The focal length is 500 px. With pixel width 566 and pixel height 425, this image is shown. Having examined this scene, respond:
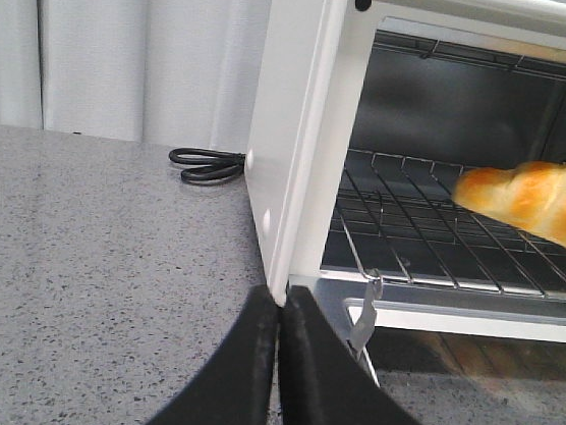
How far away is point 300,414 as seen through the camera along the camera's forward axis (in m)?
0.071

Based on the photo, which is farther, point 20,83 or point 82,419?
point 20,83

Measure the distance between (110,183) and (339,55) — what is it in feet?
0.990

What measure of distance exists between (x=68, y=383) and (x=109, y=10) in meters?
0.412

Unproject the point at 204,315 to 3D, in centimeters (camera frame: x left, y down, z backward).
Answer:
(4.8, 6.2, -30.8)

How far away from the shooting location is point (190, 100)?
58.9 centimetres

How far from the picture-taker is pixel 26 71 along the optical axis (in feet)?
1.764

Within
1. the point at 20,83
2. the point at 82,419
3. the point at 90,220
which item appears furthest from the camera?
the point at 20,83

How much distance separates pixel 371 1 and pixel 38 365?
23.3 centimetres

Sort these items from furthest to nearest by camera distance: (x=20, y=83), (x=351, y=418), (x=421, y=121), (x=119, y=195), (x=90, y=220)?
(x=20, y=83) → (x=421, y=121) → (x=119, y=195) → (x=90, y=220) → (x=351, y=418)

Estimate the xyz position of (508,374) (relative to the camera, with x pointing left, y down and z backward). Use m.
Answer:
(-0.131, 0.094, -0.301)

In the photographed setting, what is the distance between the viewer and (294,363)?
0.085m

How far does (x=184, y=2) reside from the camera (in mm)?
549

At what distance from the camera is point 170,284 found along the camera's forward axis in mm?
331

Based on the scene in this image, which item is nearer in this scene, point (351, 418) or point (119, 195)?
point (351, 418)

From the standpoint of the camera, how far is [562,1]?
2.022 feet

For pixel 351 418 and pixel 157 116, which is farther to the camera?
pixel 157 116

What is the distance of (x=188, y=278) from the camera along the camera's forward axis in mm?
341

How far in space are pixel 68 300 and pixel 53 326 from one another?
0.024 metres

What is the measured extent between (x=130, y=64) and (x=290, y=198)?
1.229 ft

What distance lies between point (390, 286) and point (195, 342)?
0.113 m

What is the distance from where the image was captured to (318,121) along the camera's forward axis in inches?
9.26

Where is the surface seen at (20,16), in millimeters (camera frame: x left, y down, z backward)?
(272, -203, -513)
